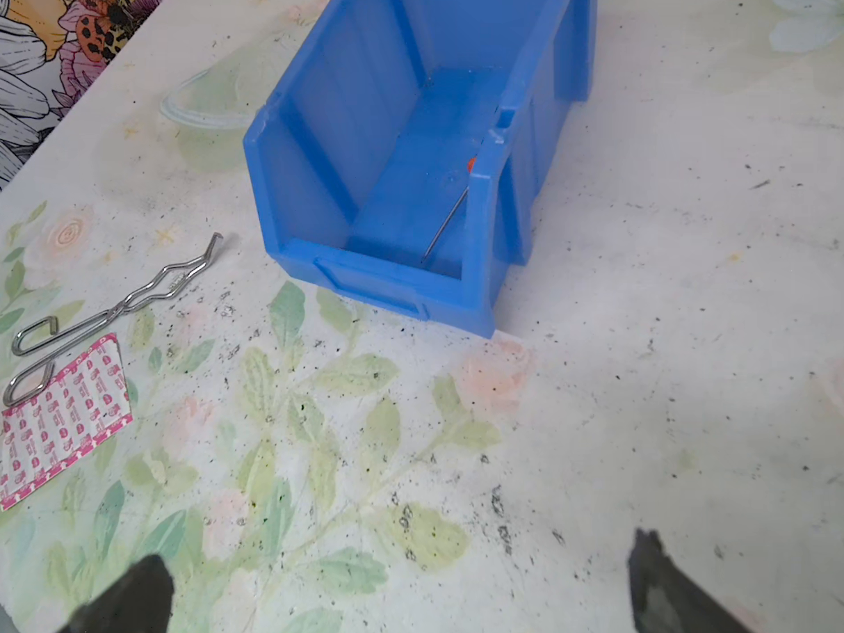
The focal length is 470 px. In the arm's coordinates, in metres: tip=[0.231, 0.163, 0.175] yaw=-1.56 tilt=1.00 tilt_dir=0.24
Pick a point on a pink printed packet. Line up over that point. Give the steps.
Pink printed packet: at (67, 420)
Spot straight below the gripper: (504, 573)
Offset right in the image ≈ -0.337 m
Offset up in the image ≈ 0.104 m
Image right, in the arm's axes = (cos(yaw), sin(yaw)) = (cos(-1.56), sin(-1.56)) = (0.011, -1.000)
Image up, in the arm's axes = (-sin(yaw), cos(yaw)) = (1.000, 0.011)
Move = offset right · image right + offset up · image up = -0.337 · (0.011, -1.000) + 0.104 · (1.000, 0.011) = (0.100, 0.338) m
Target = tip + move = (0.231, 0.163) + (0.100, 0.338) = (0.331, 0.501) m
Length of the move = √(0.100² + 0.338²) = 0.352 m
Lined up before the move (within 0.02 m)? 0.352 ≥ 0.02, so no
